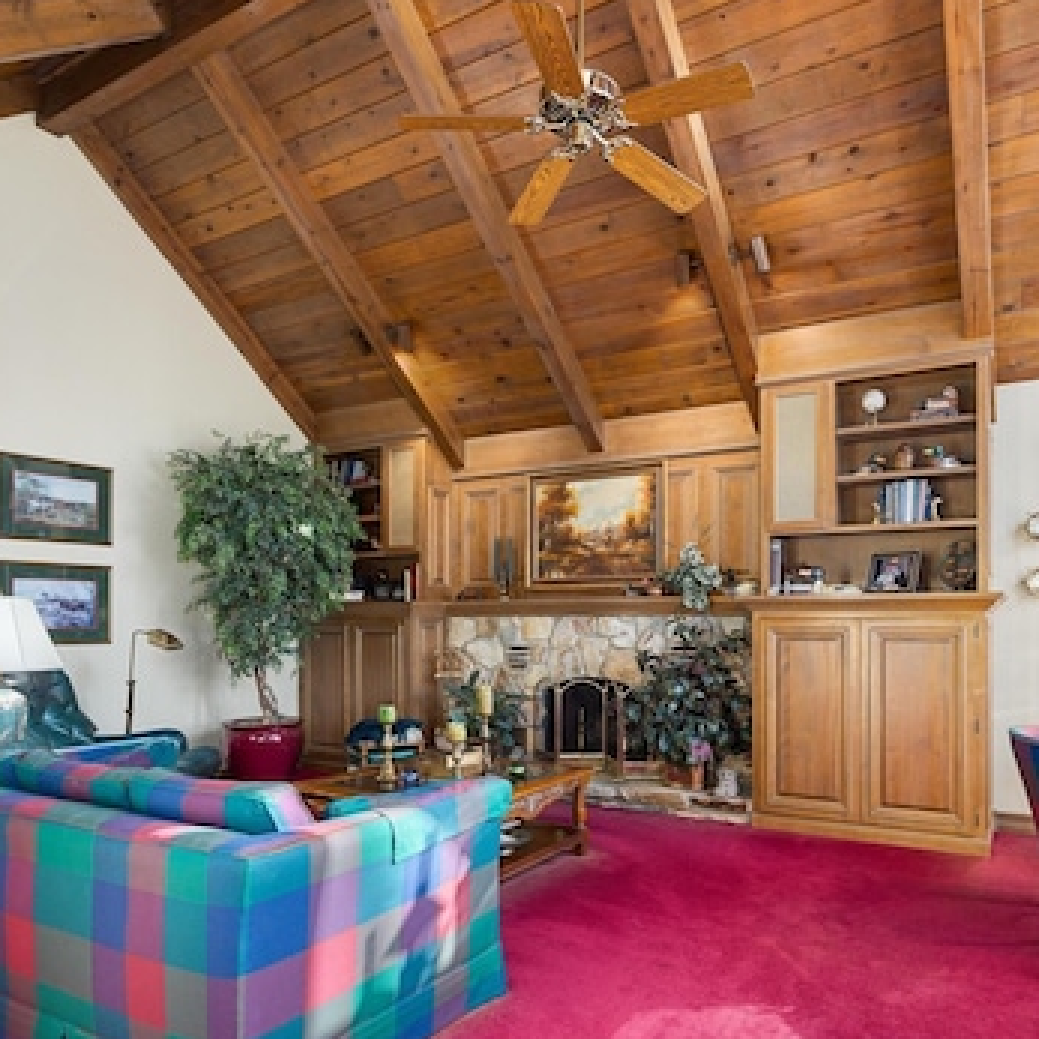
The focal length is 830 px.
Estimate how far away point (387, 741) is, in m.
3.619
